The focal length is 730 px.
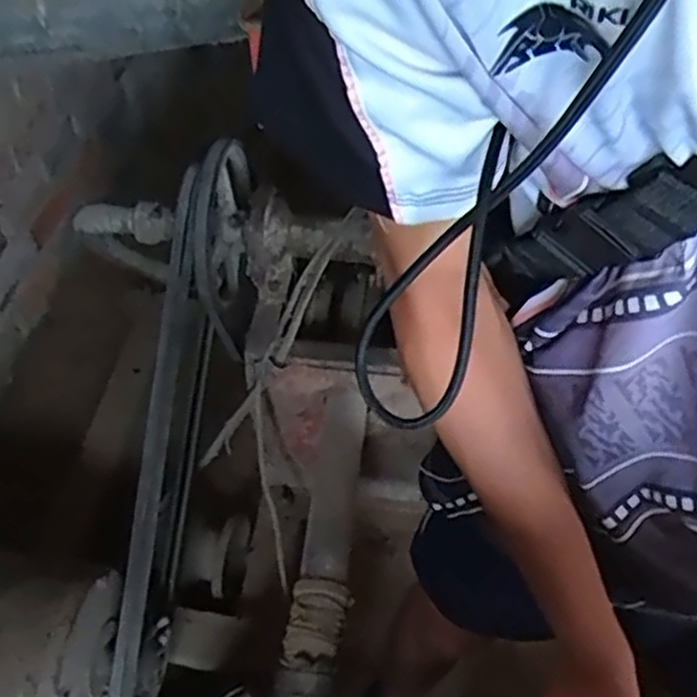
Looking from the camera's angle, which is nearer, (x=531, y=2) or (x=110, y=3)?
(x=531, y=2)

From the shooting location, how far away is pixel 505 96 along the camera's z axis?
10.32 inches

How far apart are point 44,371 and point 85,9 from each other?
0.973 meters

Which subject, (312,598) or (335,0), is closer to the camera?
(335,0)

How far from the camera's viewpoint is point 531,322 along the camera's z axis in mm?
448

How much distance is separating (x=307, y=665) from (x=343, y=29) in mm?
834

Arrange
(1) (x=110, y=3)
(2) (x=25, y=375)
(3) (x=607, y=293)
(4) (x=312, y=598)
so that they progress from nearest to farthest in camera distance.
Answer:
(3) (x=607, y=293) → (4) (x=312, y=598) → (1) (x=110, y=3) → (2) (x=25, y=375)

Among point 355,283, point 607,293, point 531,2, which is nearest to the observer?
point 531,2

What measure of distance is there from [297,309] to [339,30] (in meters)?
0.882

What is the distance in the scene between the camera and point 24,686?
3.099 feet

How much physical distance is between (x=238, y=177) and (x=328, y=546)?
59.0 cm

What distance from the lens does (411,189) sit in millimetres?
332

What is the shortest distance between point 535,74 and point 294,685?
833mm

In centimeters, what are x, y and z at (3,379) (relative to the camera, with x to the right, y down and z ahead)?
(-80.0, 7.3, 166.5)

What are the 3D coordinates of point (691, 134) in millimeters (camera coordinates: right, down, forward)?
(121, -76, 267)

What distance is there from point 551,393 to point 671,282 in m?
0.111

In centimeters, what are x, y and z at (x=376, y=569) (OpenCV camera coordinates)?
(5.5, 44.2, 144.7)

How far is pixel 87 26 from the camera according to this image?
3.595 feet

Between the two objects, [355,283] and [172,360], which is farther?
[355,283]

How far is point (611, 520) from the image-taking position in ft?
1.474

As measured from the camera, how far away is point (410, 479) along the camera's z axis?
1351mm

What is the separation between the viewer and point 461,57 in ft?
0.792

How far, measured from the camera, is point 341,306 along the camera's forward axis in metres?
1.302
